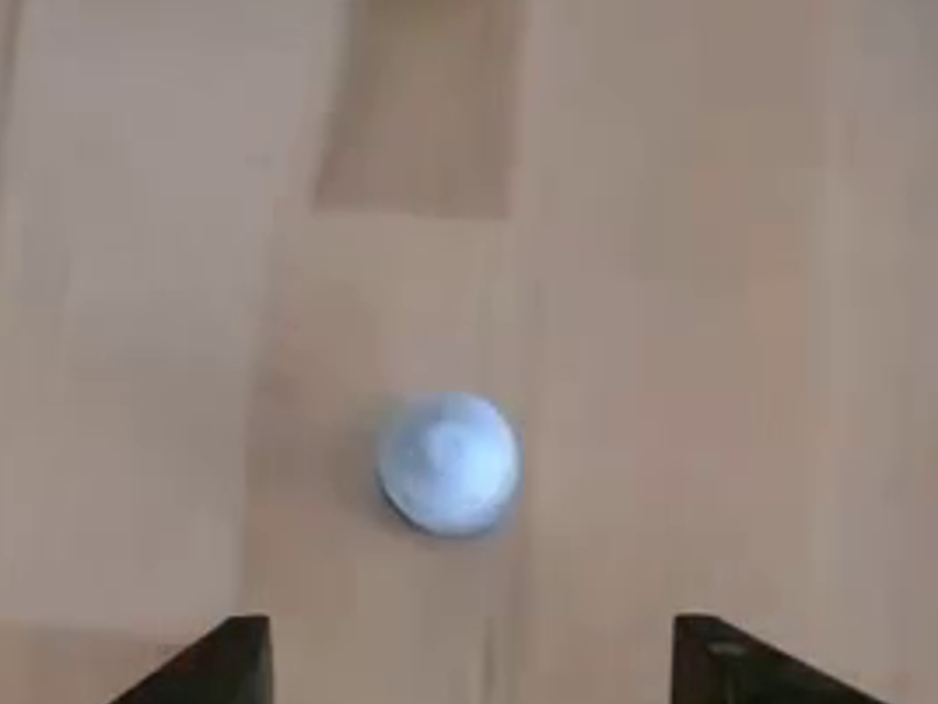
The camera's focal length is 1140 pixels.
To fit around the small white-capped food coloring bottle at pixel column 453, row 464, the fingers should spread 2.0 cm.
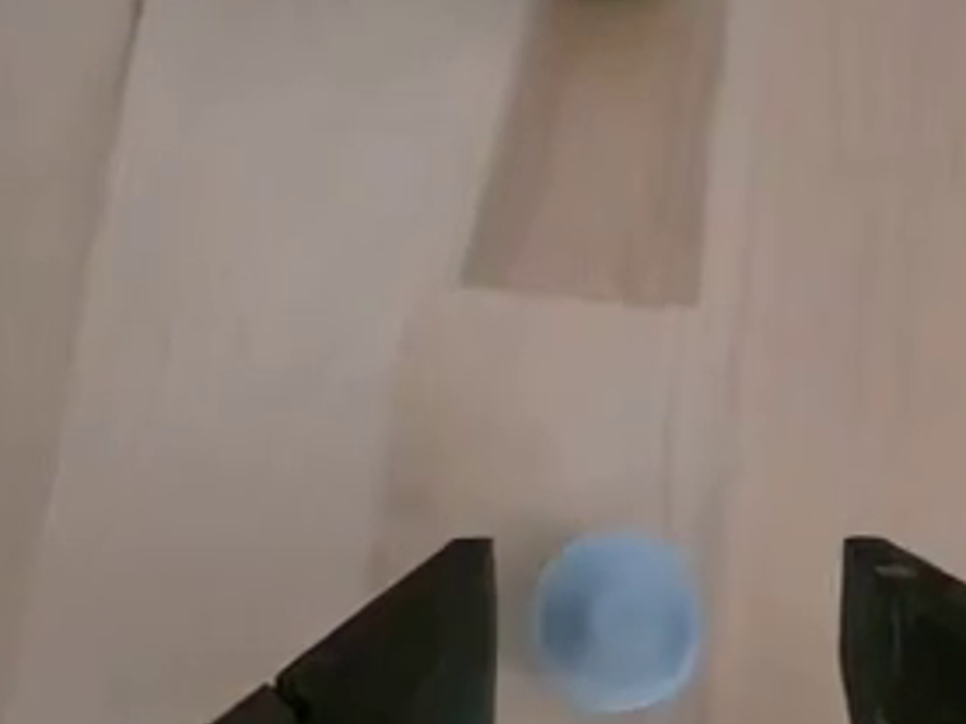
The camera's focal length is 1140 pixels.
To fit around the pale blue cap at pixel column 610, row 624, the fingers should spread 2.0 cm.
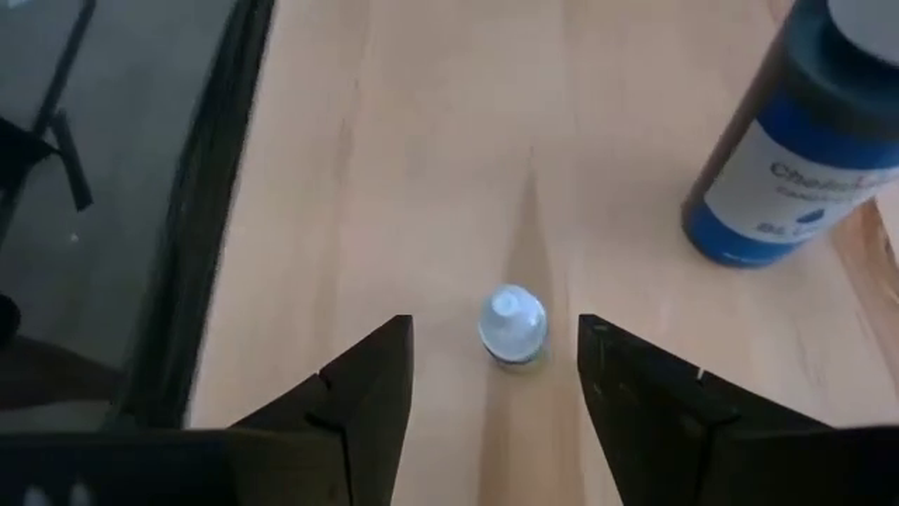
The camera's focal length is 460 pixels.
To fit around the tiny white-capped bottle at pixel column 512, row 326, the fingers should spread 1.7 cm.
